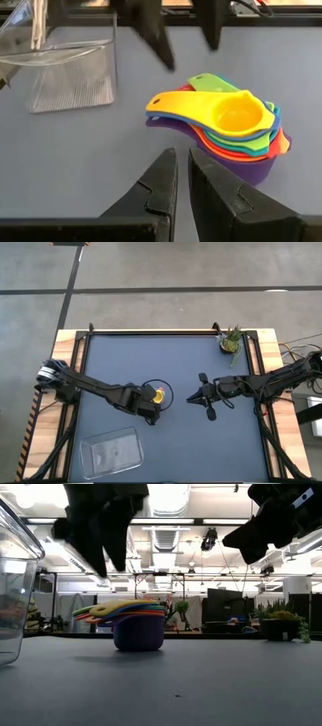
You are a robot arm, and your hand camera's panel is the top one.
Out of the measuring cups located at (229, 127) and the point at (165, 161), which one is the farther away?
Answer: That's the measuring cups located at (229, 127).
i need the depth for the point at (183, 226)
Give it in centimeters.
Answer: About 25.5 centimeters from the camera.
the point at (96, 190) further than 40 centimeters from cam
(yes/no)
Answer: no
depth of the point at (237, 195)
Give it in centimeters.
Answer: The depth is 6.8 centimeters.
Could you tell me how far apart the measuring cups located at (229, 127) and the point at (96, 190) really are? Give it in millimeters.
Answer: roughly 154 millimeters
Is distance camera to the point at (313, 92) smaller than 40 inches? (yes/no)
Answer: yes
